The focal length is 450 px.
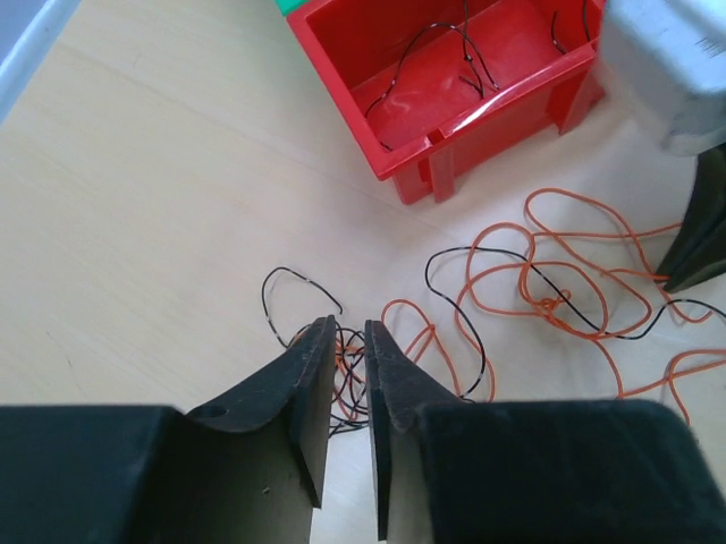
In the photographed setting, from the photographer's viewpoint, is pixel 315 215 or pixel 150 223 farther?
pixel 150 223

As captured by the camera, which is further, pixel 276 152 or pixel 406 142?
pixel 276 152

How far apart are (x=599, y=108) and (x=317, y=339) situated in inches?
10.38

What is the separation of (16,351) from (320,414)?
1.164 feet

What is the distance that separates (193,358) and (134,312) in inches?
2.45

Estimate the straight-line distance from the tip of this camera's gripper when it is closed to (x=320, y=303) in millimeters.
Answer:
151

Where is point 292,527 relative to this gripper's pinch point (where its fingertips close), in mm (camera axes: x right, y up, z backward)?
(-7, -27, 73)

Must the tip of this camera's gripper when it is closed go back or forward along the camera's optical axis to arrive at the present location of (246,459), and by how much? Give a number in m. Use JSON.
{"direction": "back", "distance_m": 0.102}

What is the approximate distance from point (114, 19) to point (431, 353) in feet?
1.303

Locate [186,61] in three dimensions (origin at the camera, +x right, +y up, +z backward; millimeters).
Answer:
(-148, 178, -362)

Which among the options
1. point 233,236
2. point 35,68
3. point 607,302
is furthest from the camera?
point 35,68

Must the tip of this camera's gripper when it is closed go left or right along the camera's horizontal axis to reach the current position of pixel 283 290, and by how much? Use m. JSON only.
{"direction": "left", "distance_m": 0.051}

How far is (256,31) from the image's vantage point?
35.2 centimetres

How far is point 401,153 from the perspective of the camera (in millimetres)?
220

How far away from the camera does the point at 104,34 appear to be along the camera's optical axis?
0.387 meters

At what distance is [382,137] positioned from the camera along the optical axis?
1.008 feet

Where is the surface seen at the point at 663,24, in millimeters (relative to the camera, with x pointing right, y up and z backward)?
(67, 57, -99)

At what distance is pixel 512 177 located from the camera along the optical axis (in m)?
0.287

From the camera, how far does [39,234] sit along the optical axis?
0.361 meters

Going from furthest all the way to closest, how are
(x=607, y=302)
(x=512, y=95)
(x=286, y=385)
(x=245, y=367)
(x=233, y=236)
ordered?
(x=233, y=236) → (x=245, y=367) → (x=607, y=302) → (x=512, y=95) → (x=286, y=385)

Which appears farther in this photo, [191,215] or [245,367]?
[191,215]

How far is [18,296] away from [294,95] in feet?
0.896

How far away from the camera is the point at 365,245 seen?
0.982ft

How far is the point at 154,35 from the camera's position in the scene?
1.228 ft

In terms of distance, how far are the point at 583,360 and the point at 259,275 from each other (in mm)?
215

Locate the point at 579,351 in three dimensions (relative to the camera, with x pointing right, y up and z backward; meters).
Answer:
(0.125, -0.043, -0.259)

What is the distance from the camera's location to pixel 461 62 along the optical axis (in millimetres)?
305
